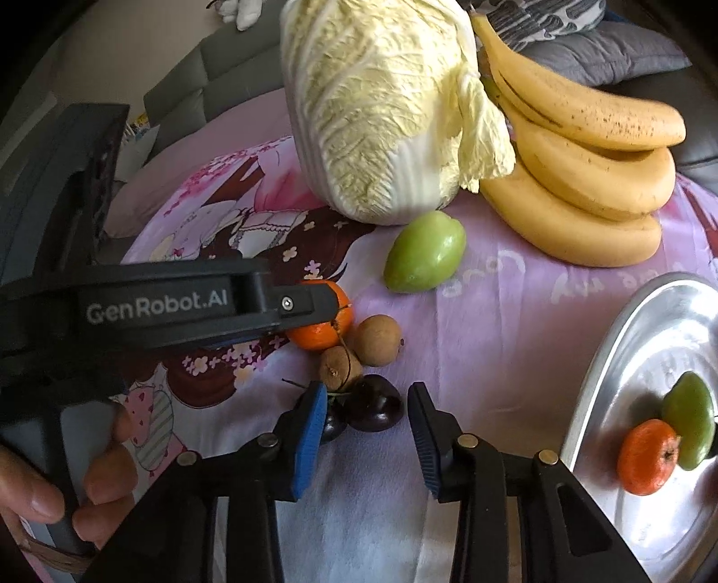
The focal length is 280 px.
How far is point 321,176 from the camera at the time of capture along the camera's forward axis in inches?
5.80

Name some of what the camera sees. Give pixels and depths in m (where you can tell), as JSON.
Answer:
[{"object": "mandarin", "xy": [646, 454]}, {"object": "green fruit", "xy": [689, 419]}, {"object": "napa cabbage", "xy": [382, 112], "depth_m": 0.093}, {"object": "steel plate", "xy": [628, 358]}]

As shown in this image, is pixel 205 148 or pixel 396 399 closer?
pixel 396 399

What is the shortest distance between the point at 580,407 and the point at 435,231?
10.9 cm

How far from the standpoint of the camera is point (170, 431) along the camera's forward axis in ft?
0.527

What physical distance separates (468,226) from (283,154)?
275 mm

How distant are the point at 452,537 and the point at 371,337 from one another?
0.107 meters

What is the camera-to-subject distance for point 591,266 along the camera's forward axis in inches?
5.14

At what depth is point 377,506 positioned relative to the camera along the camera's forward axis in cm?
10.9

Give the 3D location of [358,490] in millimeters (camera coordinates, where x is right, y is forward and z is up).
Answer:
(-3, 115, -85)

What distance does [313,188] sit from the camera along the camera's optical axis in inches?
6.71

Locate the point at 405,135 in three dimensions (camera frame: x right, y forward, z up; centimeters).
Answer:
(1.9, 10.3, 8.1)

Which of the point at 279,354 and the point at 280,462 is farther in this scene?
the point at 279,354

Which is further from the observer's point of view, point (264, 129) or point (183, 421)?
point (264, 129)

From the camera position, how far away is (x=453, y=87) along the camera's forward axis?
82 mm

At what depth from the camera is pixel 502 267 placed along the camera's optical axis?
0.147 meters

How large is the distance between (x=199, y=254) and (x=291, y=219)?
0.108 meters

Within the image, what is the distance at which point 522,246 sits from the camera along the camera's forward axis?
0.149 meters
